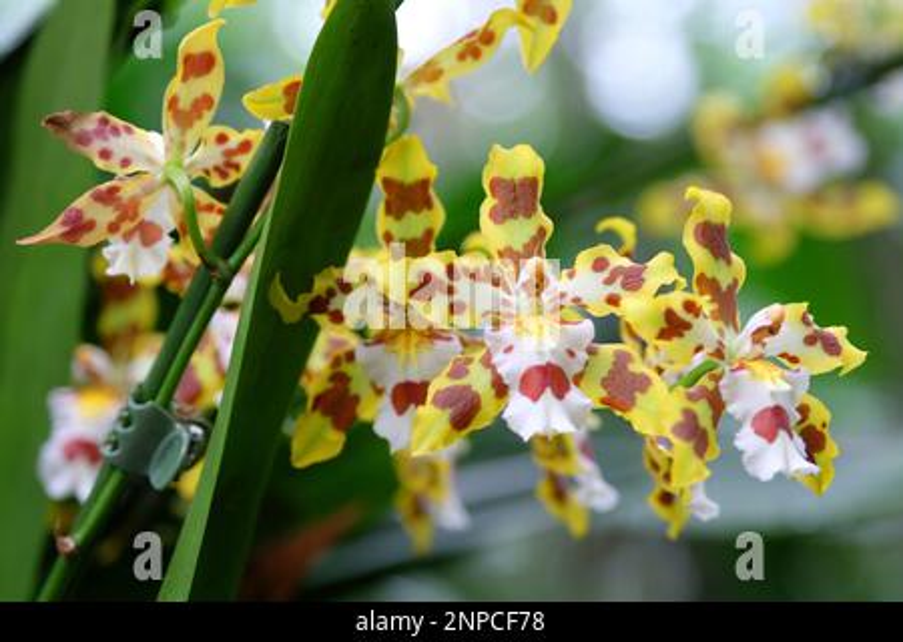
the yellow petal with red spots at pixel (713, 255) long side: 3.1 centimeters
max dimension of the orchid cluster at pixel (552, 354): 13.1 centimeters
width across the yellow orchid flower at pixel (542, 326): 6.1 centimeters
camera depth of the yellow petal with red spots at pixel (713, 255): 40.2 centimeters
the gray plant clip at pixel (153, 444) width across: 2.2 centimeters
